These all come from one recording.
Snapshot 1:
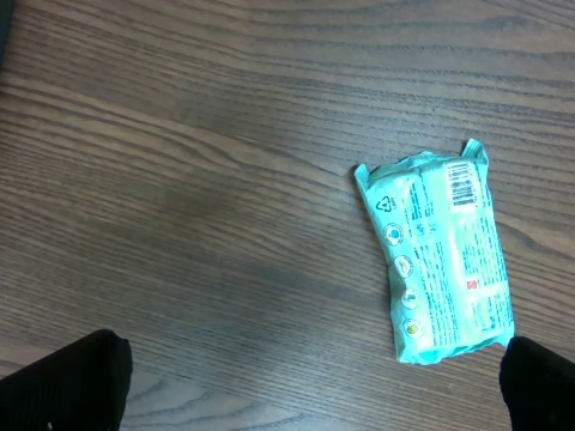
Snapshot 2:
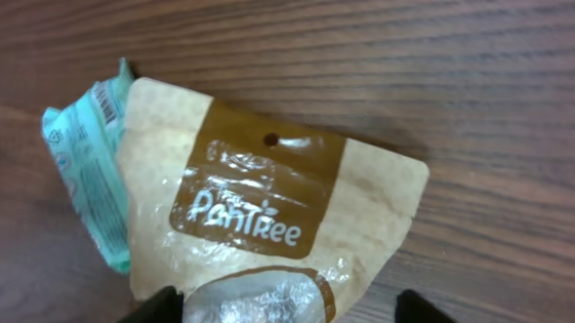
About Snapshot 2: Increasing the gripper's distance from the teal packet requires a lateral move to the right.
